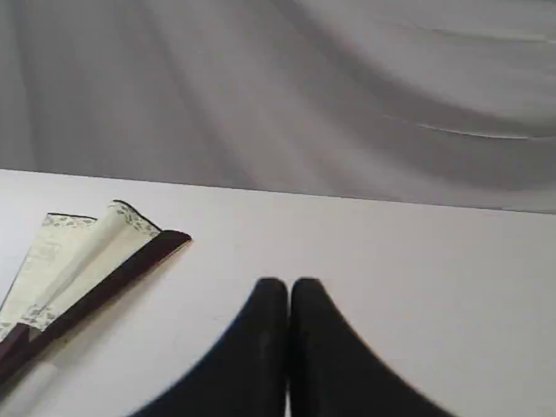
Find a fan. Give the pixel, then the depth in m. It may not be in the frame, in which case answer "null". (x=70, y=271), 0.49 metres
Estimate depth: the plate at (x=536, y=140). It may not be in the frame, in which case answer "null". null
